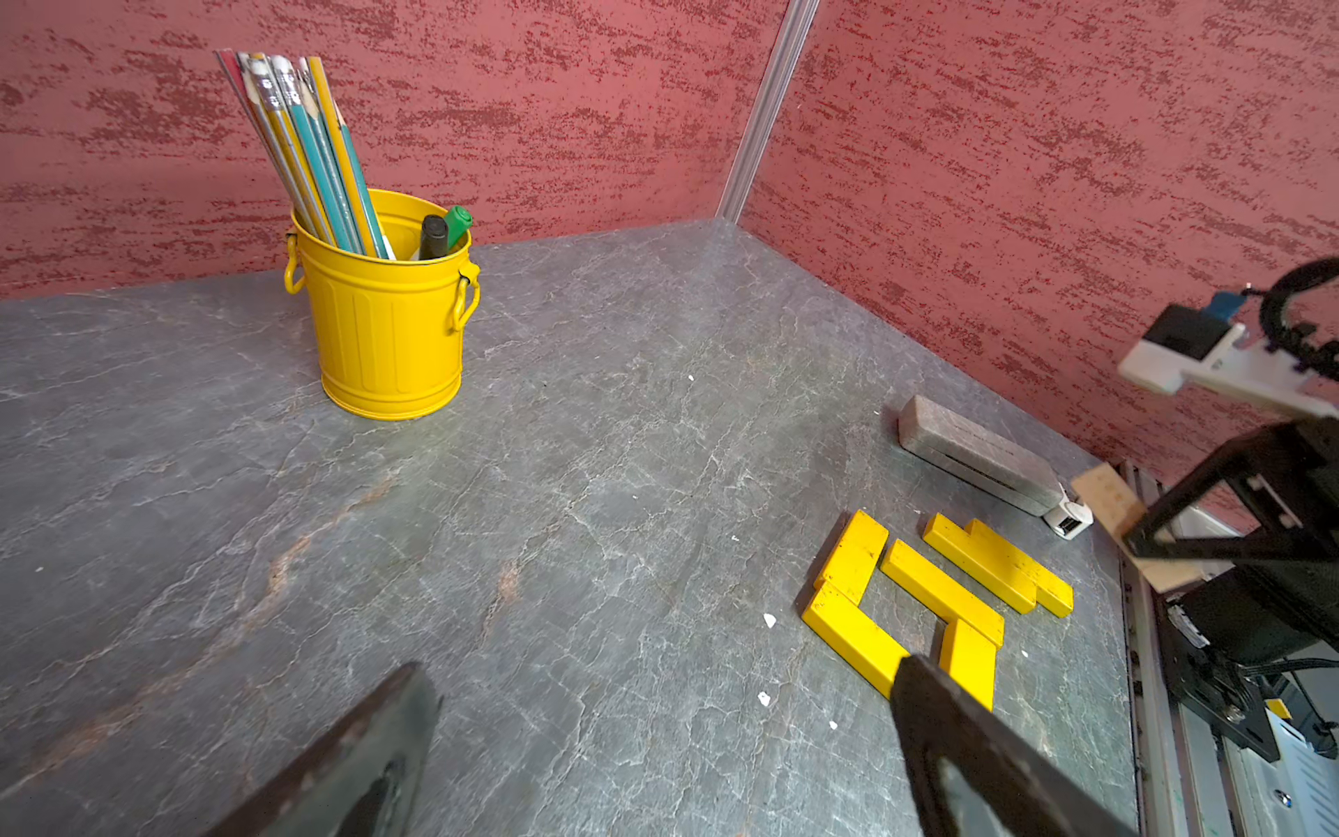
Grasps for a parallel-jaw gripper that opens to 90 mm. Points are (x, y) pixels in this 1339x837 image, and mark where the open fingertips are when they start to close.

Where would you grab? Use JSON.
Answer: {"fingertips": [[960, 578], [966, 515]]}

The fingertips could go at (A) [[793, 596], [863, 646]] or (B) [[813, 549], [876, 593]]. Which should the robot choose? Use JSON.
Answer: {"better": "B", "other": "finger_hits_object"}

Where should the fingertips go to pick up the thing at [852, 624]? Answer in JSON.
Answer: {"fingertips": [[812, 551], [875, 598]]}

